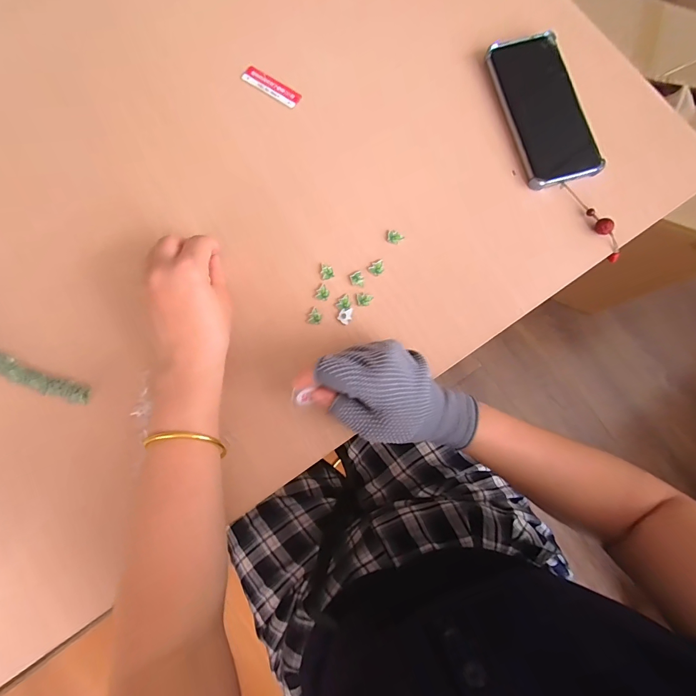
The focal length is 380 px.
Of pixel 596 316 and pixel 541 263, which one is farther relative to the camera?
pixel 596 316

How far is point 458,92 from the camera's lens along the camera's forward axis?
0.41 meters

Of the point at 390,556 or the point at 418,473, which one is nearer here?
the point at 390,556

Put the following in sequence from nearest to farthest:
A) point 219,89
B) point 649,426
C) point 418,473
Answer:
point 219,89 < point 418,473 < point 649,426

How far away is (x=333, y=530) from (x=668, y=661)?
1.212 feet

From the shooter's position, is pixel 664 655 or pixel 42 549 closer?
pixel 664 655

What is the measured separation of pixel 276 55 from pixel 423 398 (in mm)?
410

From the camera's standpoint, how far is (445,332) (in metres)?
0.38

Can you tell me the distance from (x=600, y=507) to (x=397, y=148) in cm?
39.5

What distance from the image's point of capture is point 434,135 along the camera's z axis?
0.41 metres

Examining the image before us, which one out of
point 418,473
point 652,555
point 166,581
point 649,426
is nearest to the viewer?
point 166,581

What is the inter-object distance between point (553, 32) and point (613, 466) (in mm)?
448

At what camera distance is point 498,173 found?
1.323 feet

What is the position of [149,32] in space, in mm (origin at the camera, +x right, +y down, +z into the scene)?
(-225, -358, 431)

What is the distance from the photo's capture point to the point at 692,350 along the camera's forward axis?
3.567ft

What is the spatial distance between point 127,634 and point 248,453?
150 mm

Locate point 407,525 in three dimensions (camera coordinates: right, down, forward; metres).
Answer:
(0.068, 0.205, 0.438)

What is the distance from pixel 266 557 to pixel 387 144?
52.6 centimetres

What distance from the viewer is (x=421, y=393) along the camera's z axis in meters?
0.31

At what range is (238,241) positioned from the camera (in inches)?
15.38

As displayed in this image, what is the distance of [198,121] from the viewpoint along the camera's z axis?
41.0cm

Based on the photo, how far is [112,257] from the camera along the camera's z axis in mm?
384

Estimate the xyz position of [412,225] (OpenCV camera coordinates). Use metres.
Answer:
(0.068, -0.129, 0.399)
